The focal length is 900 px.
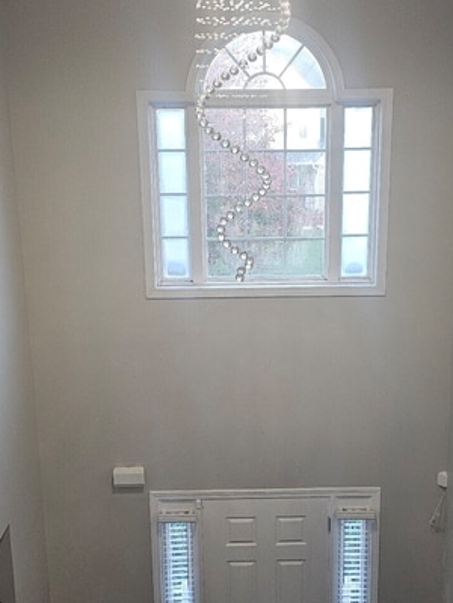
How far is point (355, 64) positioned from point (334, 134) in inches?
18.0

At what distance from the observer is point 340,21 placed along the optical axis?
5710mm

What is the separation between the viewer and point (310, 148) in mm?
5979

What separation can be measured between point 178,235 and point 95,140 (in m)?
0.81

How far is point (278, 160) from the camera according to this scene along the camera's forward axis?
6008 mm

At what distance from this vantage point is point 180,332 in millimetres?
6094

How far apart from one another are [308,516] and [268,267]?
1823 millimetres

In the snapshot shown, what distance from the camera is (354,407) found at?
20.3 feet

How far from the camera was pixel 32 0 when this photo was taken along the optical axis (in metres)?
5.68

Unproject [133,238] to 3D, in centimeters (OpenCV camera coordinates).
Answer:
(-61, -41, 596)

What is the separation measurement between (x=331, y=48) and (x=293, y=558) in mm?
3560

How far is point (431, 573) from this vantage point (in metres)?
6.42

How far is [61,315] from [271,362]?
1447 mm

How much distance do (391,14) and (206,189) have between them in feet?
5.28

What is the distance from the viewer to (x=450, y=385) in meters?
6.12

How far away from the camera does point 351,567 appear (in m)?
6.45

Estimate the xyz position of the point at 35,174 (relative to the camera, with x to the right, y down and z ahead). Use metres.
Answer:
(-1.22, -0.81, 5.87)

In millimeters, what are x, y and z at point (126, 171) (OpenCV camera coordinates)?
(-641, -833, 5865)
